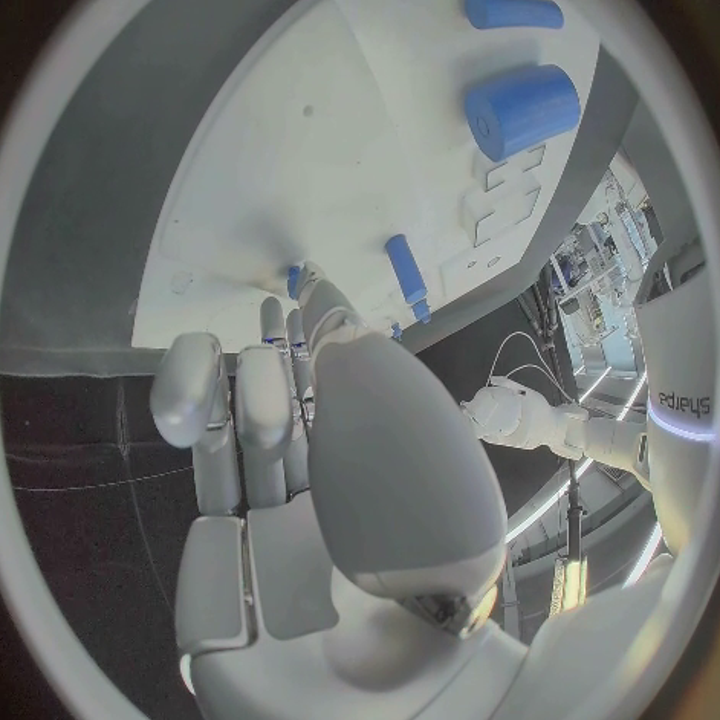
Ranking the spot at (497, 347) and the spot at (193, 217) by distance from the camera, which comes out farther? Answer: the spot at (497, 347)
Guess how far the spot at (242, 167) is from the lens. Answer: 2.5 in
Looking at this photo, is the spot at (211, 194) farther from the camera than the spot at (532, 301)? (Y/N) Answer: N
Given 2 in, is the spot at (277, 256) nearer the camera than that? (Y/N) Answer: N
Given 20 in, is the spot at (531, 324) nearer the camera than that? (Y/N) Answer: N
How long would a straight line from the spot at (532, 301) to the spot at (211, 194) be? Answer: 37.8 in
